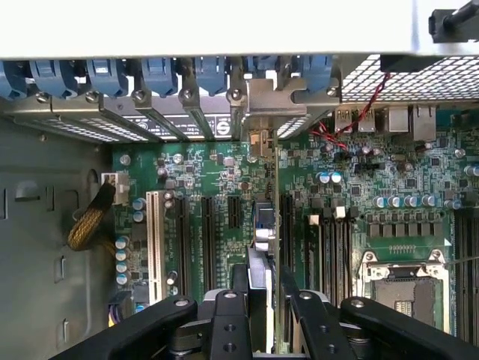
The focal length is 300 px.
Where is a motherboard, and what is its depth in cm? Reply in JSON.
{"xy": [371, 206], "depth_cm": 23.7}
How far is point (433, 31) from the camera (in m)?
0.085
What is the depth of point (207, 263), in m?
0.229
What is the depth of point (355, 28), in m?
0.083
